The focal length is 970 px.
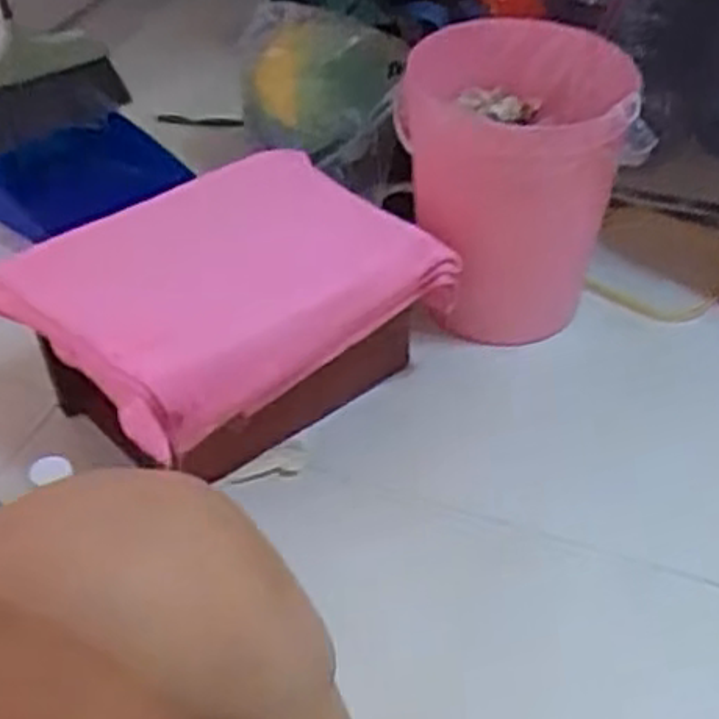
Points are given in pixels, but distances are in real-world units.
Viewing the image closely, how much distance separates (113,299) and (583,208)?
504mm

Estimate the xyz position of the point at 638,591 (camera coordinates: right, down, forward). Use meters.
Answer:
(0.285, 0.236, 0.959)

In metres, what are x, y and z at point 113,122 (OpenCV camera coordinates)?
(-0.331, -0.317, 1.411)

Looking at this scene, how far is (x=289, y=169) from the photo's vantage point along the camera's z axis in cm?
114.5

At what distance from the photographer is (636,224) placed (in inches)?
53.26

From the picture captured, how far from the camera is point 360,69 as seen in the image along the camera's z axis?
49.81 inches

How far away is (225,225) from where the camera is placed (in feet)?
3.557

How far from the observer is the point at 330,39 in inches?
49.71

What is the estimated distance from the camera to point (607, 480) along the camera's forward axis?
1.061 meters

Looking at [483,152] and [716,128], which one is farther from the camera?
[716,128]

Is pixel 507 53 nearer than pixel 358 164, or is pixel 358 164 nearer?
pixel 507 53

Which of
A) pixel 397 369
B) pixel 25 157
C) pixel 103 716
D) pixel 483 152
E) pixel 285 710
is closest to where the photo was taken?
pixel 103 716

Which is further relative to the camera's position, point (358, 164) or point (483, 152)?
point (358, 164)

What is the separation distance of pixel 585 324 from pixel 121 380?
0.566m

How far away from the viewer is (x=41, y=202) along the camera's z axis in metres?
1.288

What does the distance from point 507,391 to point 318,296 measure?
29.1 centimetres

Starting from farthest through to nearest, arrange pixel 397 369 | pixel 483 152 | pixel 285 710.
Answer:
pixel 397 369
pixel 483 152
pixel 285 710

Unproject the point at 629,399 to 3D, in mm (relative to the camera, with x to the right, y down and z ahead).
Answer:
(317, 46, 1127)

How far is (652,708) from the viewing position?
0.871 meters

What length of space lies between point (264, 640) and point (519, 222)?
0.803 meters

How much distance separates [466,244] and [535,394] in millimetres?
196

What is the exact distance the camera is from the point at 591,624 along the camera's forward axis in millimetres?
966

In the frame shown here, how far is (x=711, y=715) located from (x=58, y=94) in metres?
1.104
